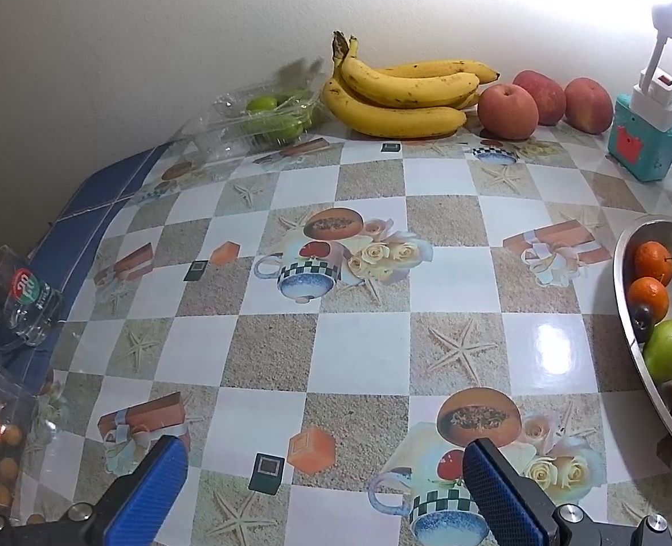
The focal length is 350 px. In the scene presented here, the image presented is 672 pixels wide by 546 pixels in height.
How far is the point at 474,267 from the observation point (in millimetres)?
256

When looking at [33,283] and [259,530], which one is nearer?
[259,530]

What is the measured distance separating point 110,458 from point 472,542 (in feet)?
0.887

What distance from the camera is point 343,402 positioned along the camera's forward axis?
21.0 cm

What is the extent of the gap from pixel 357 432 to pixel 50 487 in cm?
29.3

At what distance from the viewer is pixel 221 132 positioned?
0.426 m

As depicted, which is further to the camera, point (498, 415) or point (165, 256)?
point (165, 256)

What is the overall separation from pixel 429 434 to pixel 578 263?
0.188 metres

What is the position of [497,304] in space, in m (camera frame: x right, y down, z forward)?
(0.116, 0.019, 0.233)

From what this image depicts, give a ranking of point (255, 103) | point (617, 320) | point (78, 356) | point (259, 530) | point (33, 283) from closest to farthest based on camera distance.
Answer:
point (259, 530)
point (617, 320)
point (78, 356)
point (33, 283)
point (255, 103)

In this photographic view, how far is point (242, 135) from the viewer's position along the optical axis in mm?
431

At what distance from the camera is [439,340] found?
0.736ft

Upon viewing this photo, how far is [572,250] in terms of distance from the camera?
0.248m

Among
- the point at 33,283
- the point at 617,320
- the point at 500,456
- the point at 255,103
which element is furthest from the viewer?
the point at 255,103

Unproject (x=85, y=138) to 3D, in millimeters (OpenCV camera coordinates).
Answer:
(-503, -308, 553)

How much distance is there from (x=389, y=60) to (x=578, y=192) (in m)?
0.310

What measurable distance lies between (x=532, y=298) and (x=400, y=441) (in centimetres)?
14.2

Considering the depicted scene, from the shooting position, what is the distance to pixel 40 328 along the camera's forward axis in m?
0.318

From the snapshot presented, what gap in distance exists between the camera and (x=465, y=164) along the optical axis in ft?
1.099

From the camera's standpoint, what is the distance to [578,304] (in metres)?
0.219

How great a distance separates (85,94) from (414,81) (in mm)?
587

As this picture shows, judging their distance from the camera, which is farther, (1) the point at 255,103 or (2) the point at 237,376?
(1) the point at 255,103

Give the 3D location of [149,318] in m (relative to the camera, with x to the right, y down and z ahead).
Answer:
(-0.174, 0.037, 0.293)
